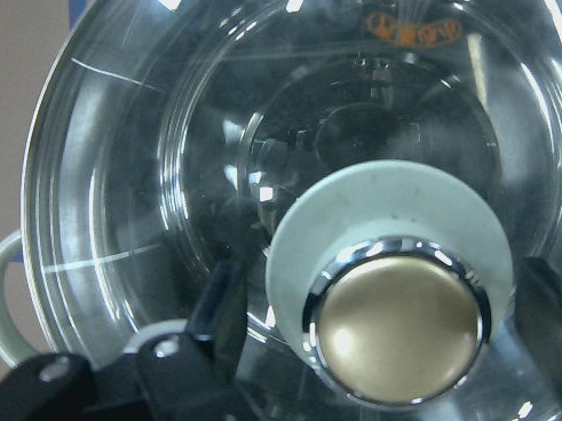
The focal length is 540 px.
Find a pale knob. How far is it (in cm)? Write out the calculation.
Location: (400, 320)
Edges: (341, 384), (454, 272)
Size in pixels = sqrt((454 - 341)^2 + (384 - 272)^2) = 159 px
True size ≈ 3.7 cm
Depth = focal length * true size / size in pixels = 540 * 3.7 / 159 = 12.6 cm
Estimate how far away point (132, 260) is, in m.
0.201
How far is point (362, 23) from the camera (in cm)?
14.5
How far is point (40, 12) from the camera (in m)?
0.296
